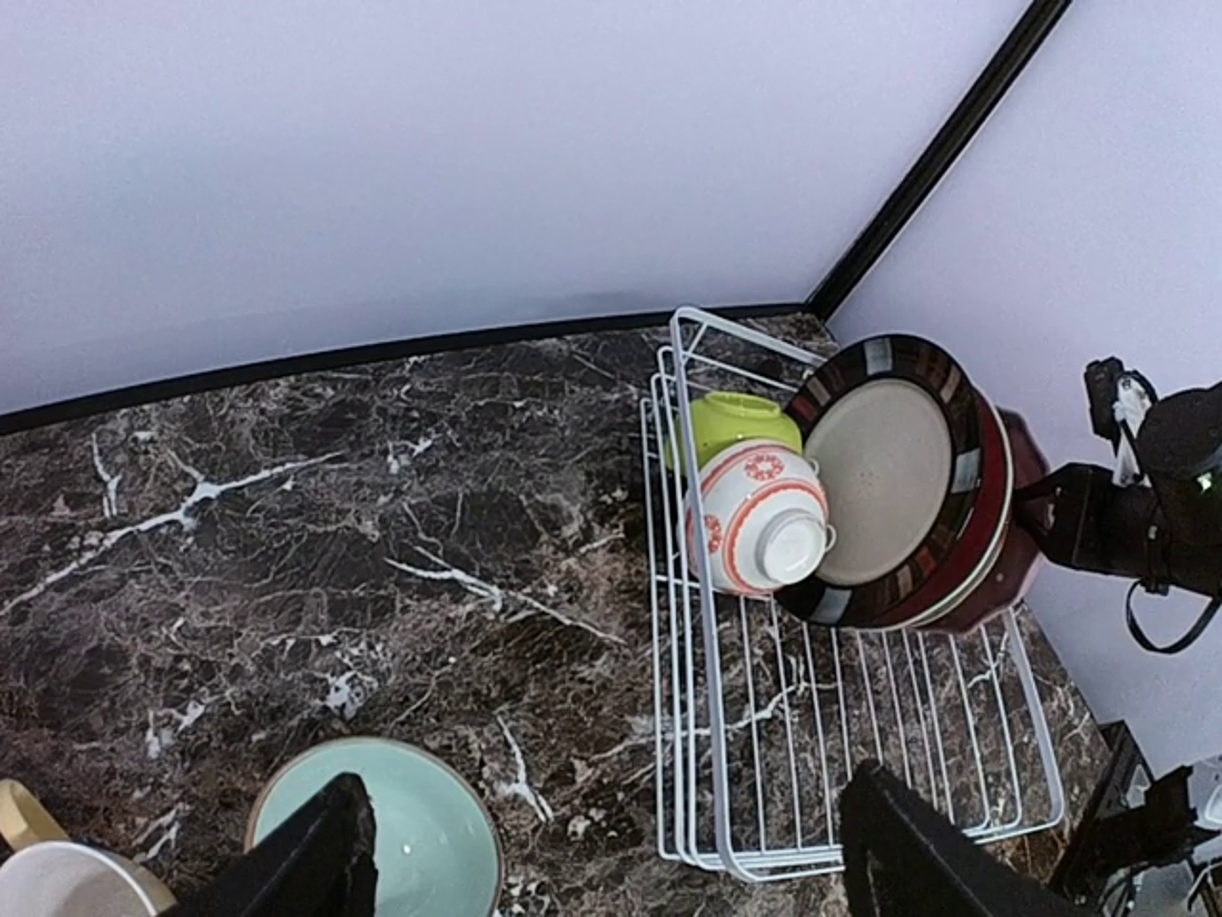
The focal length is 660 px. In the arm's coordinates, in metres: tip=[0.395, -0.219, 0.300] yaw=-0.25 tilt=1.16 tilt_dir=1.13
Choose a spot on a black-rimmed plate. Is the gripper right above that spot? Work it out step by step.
Black-rimmed plate: at (888, 478)
Spot straight below the gripper: (406, 878)
Error right in the image: about 0.283 m
Error up in the image: about 0.254 m
Image right, in the arm's axes = (cos(yaw), sin(yaw)) = (cos(-0.25), sin(-0.25)) = (0.969, -0.247)
Image up, in the arm's axes = (-sin(yaw), cos(yaw)) = (0.247, 0.969)
Move = error right * image right + error up * image up = 0.283 * (0.969, -0.247) + 0.254 * (0.247, 0.969) = (0.337, 0.176) m
New position = tip + move = (0.395, -0.219) + (0.337, 0.176) = (0.732, -0.043) m
Distance to move = sqrt(0.337^2 + 0.176^2) = 0.380 m
Lined up (within 0.02 m)? 0.380 >= 0.02, so no
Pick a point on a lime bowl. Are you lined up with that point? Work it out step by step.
Lime bowl: at (741, 421)
Spot straight below the gripper: (406, 878)
Error right in the image: about 0.177 m
Error up in the image: about 0.293 m
Image right, in the arm's axes = (cos(yaw), sin(yaw)) = (cos(-0.25), sin(-0.25)) = (0.969, -0.247)
Image up, in the arm's axes = (-sin(yaw), cos(yaw)) = (0.247, 0.969)
Move = error right * image right + error up * image up = 0.177 * (0.969, -0.247) + 0.293 * (0.247, 0.969) = (0.244, 0.240) m
New position = tip + move = (0.395, -0.219) + (0.244, 0.240) = (0.639, 0.021) m
Distance to move = sqrt(0.244^2 + 0.240^2) = 0.342 m
Lined up (within 0.02 m)? 0.342 >= 0.02, so no
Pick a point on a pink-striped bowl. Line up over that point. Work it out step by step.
Pink-striped bowl: at (760, 520)
Spot straight below the gripper: (406, 878)
Error right in the image: about 0.180 m
Error up in the image: about 0.212 m
Image right, in the arm's axes = (cos(yaw), sin(yaw)) = (cos(-0.25), sin(-0.25)) = (0.969, -0.247)
Image up, in the arm's axes = (-sin(yaw), cos(yaw)) = (0.247, 0.969)
Move = error right * image right + error up * image up = 0.180 * (0.969, -0.247) + 0.212 * (0.247, 0.969) = (0.227, 0.161) m
New position = tip + move = (0.395, -0.219) + (0.227, 0.161) = (0.622, -0.058) m
Distance to move = sqrt(0.227^2 + 0.161^2) = 0.278 m
Already lined up (within 0.02 m)? 0.278 >= 0.02, so no
